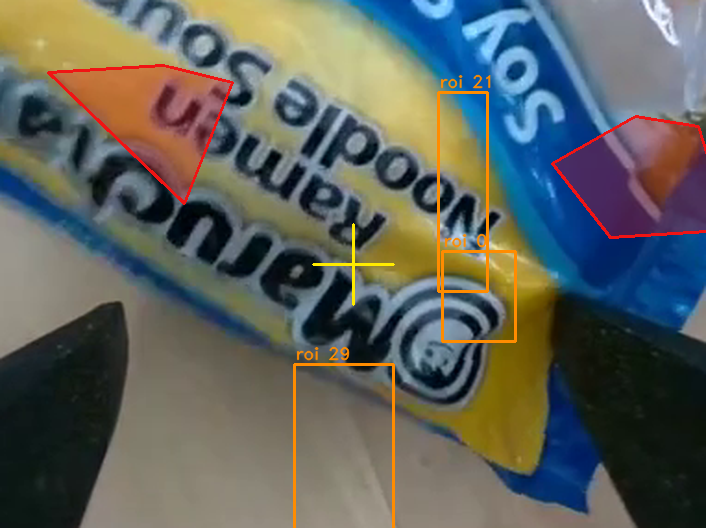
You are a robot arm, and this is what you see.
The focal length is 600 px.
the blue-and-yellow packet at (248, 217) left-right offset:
0.016 meters left
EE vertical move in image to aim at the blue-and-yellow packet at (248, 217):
up
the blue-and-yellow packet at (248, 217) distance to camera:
0.086 meters
